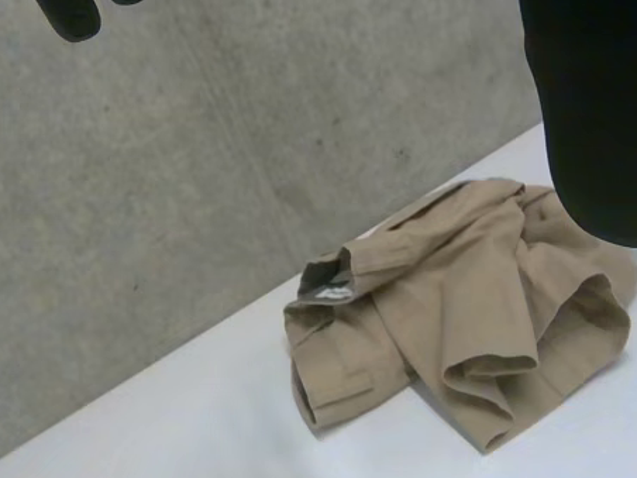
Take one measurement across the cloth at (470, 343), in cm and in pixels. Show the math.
Physical span ≈ 21.5 cm
Edge pixels: (397, 214), (520, 430)
Span in pixels = sqrt((520 - 397)^2 + (430 - 214)^2) = 249 px
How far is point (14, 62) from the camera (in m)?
0.629
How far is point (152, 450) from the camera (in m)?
0.543
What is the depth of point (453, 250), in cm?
49.5
